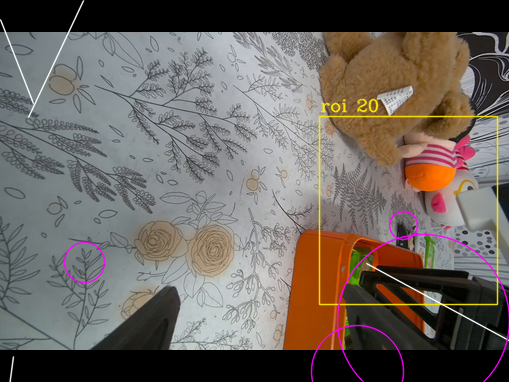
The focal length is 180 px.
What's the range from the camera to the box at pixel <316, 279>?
I'd estimate 16.8 cm.
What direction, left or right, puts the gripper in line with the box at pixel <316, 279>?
My answer: right.
